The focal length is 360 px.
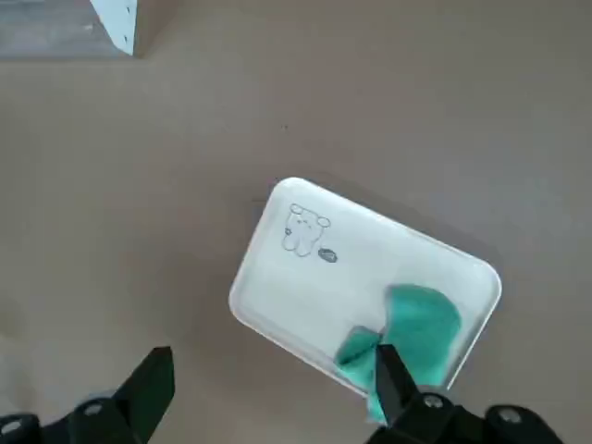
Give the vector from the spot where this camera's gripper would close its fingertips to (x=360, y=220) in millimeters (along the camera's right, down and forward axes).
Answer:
(90, -58, 309)

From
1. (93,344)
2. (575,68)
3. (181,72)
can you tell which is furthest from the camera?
(93,344)

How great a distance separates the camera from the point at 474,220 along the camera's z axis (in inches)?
16.64

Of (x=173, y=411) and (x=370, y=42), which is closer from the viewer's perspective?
(x=370, y=42)

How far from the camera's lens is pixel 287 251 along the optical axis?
0.496 metres

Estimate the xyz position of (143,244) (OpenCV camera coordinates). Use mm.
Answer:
(-244, 34, 569)

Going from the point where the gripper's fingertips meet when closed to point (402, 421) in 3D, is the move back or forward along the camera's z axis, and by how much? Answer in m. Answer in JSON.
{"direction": "back", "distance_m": 0.066}

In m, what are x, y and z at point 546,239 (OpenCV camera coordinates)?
(0.280, 0.018, 0.400)

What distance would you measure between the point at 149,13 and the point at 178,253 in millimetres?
380

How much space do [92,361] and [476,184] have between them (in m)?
0.655

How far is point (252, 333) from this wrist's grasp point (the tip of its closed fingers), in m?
0.378

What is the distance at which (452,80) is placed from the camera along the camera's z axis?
16.79 inches

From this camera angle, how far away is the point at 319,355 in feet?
1.588

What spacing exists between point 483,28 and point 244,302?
1.515 feet

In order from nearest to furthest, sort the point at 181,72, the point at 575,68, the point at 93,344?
the point at 575,68
the point at 181,72
the point at 93,344

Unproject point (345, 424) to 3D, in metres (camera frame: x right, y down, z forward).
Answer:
(0.064, 0.268, 0.475)

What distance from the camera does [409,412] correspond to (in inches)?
3.68

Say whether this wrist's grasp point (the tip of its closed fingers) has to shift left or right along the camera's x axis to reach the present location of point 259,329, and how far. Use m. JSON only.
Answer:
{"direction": "left", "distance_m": 0.045}

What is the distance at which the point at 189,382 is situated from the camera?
548 mm

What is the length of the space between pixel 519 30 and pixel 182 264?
1.747 ft

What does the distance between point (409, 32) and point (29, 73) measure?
652 millimetres

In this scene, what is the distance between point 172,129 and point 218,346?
13.28 inches

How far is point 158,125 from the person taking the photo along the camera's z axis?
557 millimetres

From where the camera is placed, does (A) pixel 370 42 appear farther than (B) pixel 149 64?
No

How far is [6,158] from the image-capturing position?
0.661 m

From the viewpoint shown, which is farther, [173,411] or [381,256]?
[173,411]

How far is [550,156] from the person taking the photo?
397 millimetres
